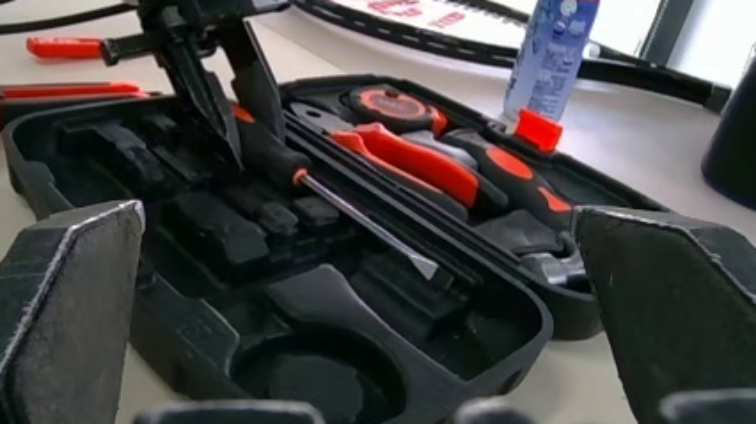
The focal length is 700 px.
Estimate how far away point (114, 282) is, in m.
0.09
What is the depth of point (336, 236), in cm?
31.6
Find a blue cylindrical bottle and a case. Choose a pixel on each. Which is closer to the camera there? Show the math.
Blue cylindrical bottle: at (563, 16), depth ≈ 49.8 cm
Case: at (268, 297), depth ≈ 26.7 cm
Compare the depths: 26.7 < 49.8
Answer: case
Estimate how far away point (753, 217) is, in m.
0.45
